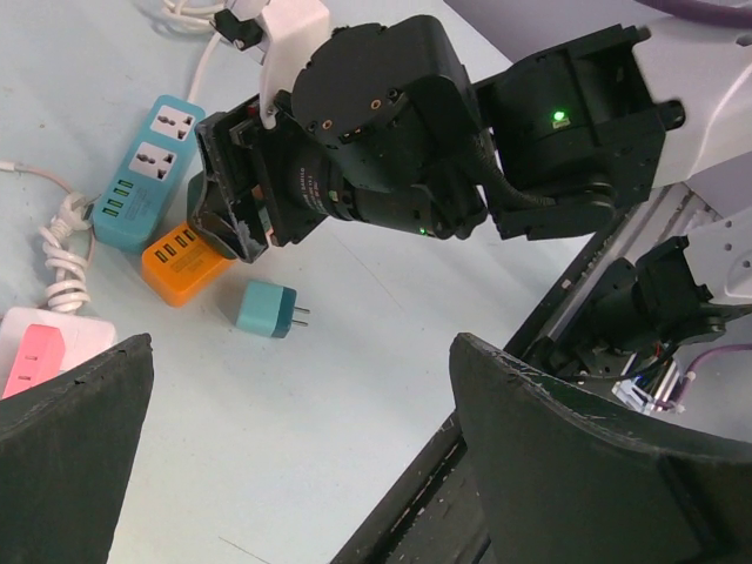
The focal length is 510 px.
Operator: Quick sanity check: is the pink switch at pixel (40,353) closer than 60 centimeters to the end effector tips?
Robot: yes
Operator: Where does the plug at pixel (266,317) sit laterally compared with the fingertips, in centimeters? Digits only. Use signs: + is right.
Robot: -3.1
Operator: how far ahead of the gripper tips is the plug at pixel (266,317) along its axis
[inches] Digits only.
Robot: 6.7
